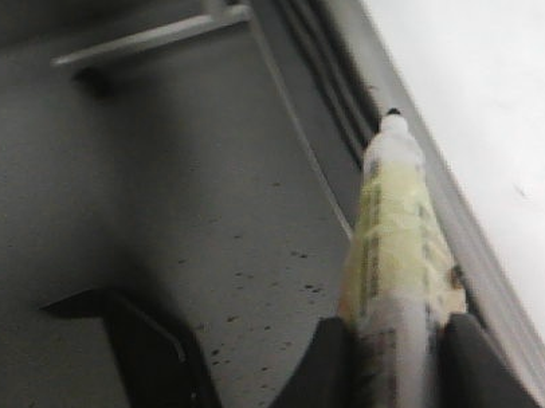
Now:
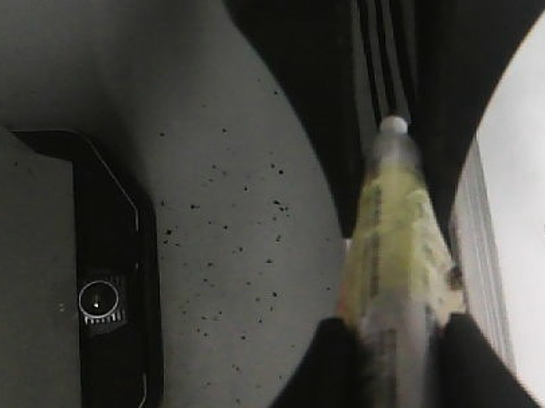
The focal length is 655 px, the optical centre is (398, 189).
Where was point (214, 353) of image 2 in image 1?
out of view
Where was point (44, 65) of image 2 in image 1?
[54, 236]
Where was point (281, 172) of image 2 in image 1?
[303, 256]
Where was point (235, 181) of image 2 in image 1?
[263, 282]
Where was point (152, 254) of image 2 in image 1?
[206, 378]
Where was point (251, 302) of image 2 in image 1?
hidden
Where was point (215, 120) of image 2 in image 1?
[225, 231]
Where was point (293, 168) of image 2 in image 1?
[313, 250]
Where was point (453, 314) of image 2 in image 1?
on the gripper
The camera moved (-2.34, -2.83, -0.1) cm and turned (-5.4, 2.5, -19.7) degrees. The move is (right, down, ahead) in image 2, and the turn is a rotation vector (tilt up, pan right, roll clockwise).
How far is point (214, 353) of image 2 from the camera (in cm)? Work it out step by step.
Same point in image 1: out of view, so can't triangulate
Depth ~ 104.3 cm
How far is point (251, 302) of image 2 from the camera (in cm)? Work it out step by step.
Same point in image 1: hidden, so can't triangulate
Depth ~ 107.5 cm
